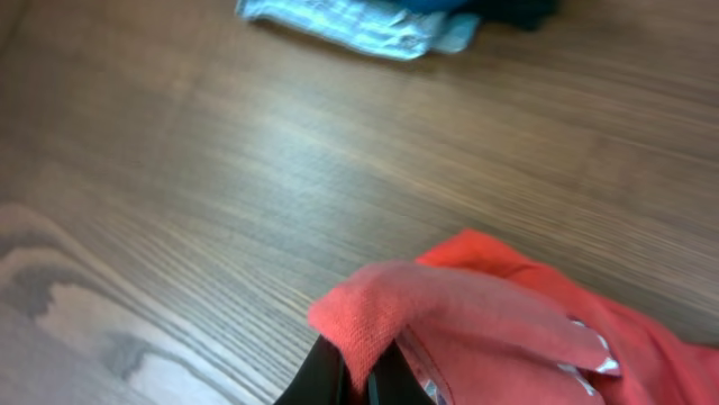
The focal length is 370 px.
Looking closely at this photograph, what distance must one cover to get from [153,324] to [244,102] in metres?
0.23

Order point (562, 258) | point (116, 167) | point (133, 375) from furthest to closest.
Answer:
1. point (116, 167)
2. point (133, 375)
3. point (562, 258)

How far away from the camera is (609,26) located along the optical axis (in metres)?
0.31

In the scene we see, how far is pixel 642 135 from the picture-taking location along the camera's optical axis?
0.29 m

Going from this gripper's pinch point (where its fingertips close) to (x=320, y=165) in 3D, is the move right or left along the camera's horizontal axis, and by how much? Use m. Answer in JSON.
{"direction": "left", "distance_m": 0.035}

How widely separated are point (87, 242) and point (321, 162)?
260mm

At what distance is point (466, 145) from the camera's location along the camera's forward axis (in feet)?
1.03

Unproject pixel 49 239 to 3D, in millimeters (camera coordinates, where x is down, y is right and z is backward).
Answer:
(38, -328, -381)

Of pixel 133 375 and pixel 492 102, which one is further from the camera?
pixel 133 375

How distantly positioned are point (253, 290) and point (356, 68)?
0.23 m

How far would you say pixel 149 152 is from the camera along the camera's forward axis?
374 mm

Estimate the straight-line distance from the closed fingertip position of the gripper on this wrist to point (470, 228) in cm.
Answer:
22.9

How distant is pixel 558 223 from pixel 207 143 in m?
0.33

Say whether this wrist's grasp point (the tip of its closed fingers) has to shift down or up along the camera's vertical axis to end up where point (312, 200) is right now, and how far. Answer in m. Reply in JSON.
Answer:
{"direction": "up", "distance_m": 0.036}

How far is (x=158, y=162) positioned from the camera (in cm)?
37.0

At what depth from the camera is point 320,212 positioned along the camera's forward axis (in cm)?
33.0

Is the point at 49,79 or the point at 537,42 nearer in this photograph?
the point at 537,42

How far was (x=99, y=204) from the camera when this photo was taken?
0.38 metres

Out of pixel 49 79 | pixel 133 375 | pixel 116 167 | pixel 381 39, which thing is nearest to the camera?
pixel 381 39

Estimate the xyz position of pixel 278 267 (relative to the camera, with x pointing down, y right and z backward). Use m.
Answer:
(0.058, -0.074, -0.330)

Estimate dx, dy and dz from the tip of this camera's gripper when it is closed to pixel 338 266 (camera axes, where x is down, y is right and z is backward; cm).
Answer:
(2.1, -1.8, -22.5)

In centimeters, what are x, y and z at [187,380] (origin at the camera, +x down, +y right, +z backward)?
(16.2, -15.8, -33.1)

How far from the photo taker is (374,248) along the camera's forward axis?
31.6cm

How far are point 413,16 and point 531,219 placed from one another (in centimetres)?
19.0

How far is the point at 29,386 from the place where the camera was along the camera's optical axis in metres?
0.36

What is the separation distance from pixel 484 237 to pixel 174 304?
0.949 ft

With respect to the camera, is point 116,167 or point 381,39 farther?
point 116,167
